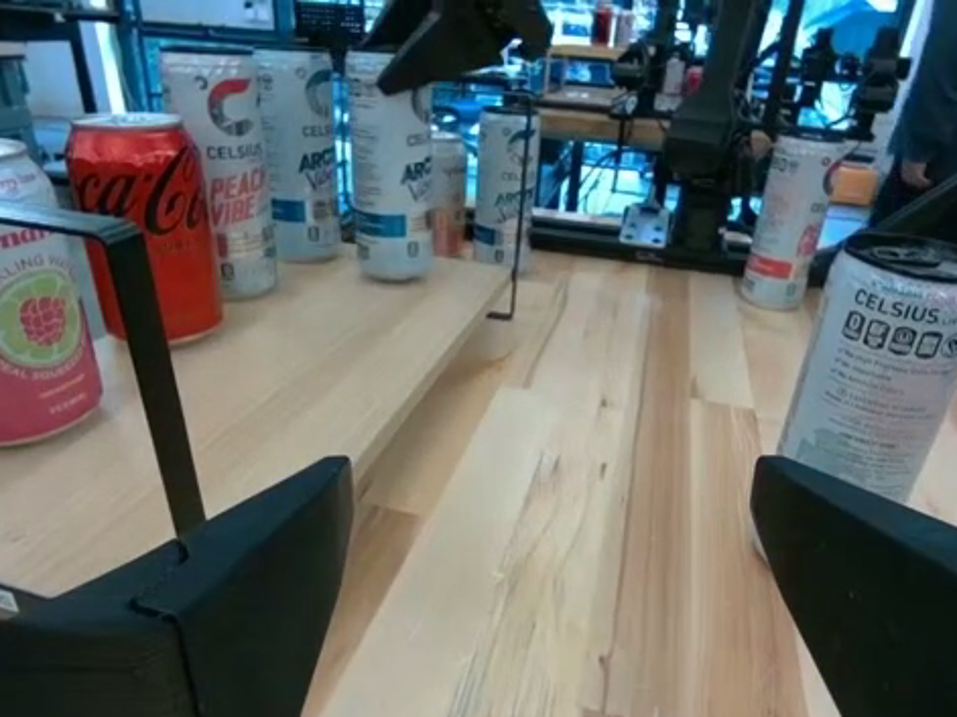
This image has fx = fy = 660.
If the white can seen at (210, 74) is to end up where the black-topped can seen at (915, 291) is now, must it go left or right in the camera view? right
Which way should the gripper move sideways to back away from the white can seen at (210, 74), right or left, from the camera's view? right
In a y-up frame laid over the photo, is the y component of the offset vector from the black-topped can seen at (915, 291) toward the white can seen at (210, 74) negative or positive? positive
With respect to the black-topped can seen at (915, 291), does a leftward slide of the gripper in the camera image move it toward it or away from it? away from it
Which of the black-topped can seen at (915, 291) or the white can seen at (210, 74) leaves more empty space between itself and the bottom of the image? the white can
